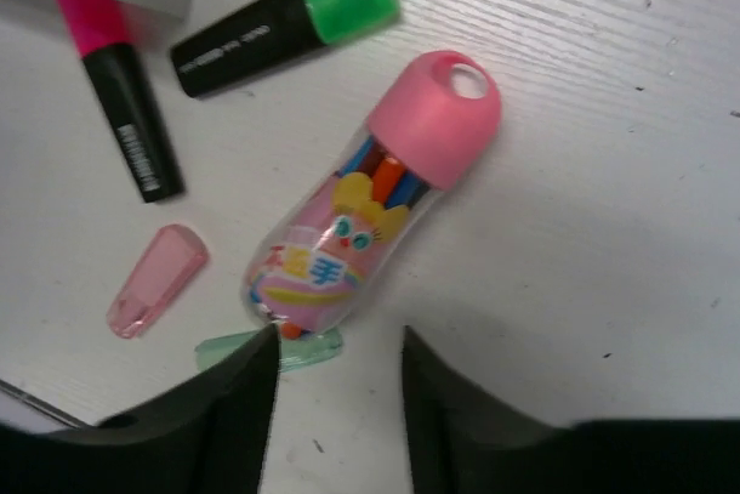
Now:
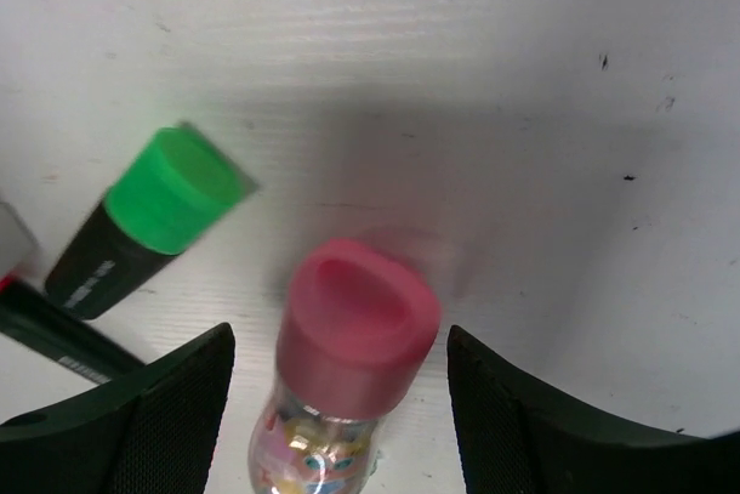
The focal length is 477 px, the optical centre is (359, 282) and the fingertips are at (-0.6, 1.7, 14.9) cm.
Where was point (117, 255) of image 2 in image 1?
[277, 21]
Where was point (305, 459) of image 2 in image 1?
[335, 221]
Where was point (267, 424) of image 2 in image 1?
[312, 196]
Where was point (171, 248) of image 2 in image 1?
[326, 34]
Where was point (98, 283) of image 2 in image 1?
[235, 49]
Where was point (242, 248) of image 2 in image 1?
[358, 73]
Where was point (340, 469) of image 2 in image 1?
[355, 247]
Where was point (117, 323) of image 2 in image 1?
[193, 120]
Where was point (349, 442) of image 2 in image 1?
[382, 209]
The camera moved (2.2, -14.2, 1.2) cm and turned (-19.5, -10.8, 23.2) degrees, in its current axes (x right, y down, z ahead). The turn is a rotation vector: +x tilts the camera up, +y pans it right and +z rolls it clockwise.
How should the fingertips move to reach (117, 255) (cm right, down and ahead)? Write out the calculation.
Same point in image 1: (277, 21)
Lens distortion: small
With the camera's turn undone = (277, 21) rotated by (19.5, 10.8, -23.2) degrees = (200, -171)
Disparity in y = -171 − 255 = -426 px
Pixels from centre = -171 − 282 = -453 px
Depth = (focal length × move down − pixels from centre × move ahead) / disparity = (477 × (-14.2) − (-453) × 1.2) / (-426) = (-6773.4 − (-543.6)) / (-426) = -6229.8 / (-426) = 14.6 cm
Right of the camera = (x − centre x) × depth / focal length = (117 − 359) × 14.6 / 477 = -7.4 cm
Down from the camera = (y − centre y) × depth / focal length = (255 − 282) × 14.6 / 477 = -0.8 cm
Offset = (right, down, depth) − fingertips = (-7.4, -0.8, 14.6) − (-0.6, 1.7, 14.9) = (-6.8, -2.5, -0.3) cm
Between the fingers? no
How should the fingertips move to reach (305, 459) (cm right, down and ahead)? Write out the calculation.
Same point in image 1: (335, 221)
Lens distortion: small
With the camera's turn undone = (335, 221) rotated by (19.5, 10.8, -23.2) degrees = (366, 43)
Disparity in y = 43 − 459 = -416 px
Pixels from centre = 43 − 282 = -239 px
Depth = (focal length × move down − pixels from centre × move ahead) / disparity = (477 × (-14.2) − (-239) × 1.2) / (-416) = (-6773.4 − (-286.8)) / (-416) = -6486.6 / (-416) = 15.6 cm
Right of the camera = (x − centre x) × depth / focal length = (305 − 359) × 15.6 / 477 = -1.8 cm
Down from the camera = (y − centre y) × depth / focal length = (459 − 282) × 15.6 / 477 = 5.8 cm
Offset = (right, down, depth) − fingertips = (-1.8, 5.8, 15.6) − (-0.6, 1.7, 14.9) = (-1.2, 4.1, 0.7) cm
Between the fingers? no
